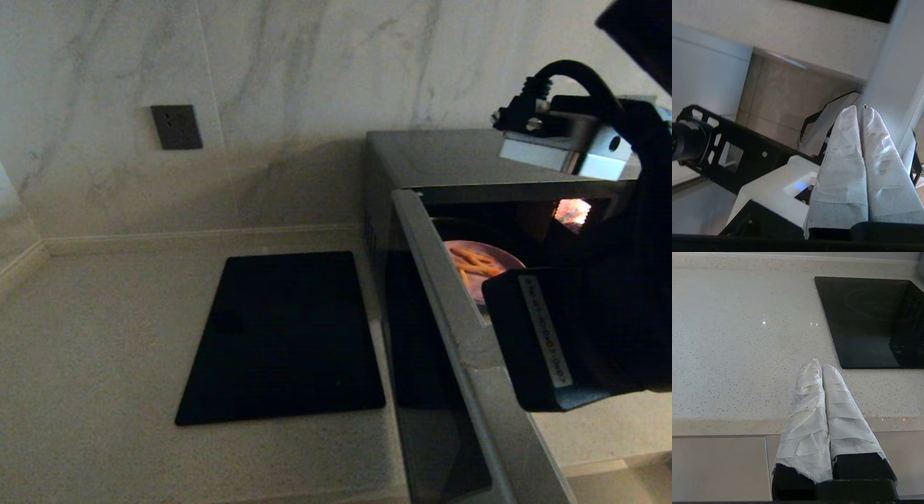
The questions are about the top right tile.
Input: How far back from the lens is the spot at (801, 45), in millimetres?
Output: 417 mm
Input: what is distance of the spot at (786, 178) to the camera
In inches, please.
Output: 14.7 in
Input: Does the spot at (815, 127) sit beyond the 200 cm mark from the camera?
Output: no
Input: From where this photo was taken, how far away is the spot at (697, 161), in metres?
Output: 0.552 m
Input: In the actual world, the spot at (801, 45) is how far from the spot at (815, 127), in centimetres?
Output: 67.8 cm
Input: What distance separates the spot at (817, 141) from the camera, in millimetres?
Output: 1080 mm
